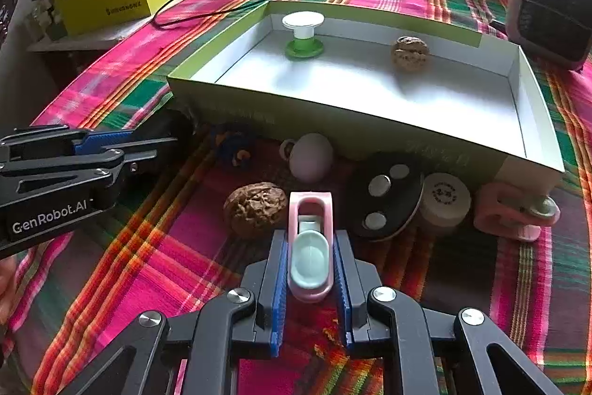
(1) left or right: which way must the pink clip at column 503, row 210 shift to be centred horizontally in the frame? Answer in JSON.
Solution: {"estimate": "left"}
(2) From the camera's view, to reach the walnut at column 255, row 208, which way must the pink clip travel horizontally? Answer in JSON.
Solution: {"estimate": "left"}
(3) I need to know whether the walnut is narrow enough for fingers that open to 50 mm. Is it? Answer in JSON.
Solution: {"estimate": true}
